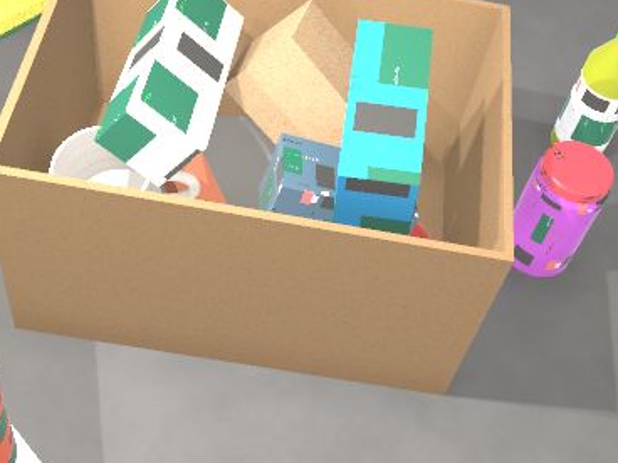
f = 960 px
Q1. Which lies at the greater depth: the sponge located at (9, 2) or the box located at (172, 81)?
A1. The sponge

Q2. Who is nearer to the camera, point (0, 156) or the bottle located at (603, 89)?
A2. Point (0, 156)

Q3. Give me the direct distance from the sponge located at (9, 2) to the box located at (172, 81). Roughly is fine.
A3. 404 mm

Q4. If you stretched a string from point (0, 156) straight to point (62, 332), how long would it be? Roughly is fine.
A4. 208 mm

